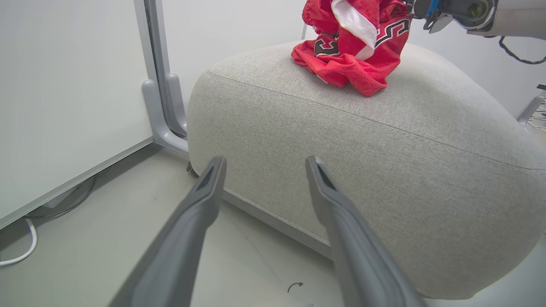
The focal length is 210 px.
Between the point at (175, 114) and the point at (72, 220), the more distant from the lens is the point at (175, 114).
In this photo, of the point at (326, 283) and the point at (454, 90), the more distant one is the point at (326, 283).
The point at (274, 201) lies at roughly 14.3 inches from the camera.
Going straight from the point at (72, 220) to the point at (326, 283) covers 22.7 inches.
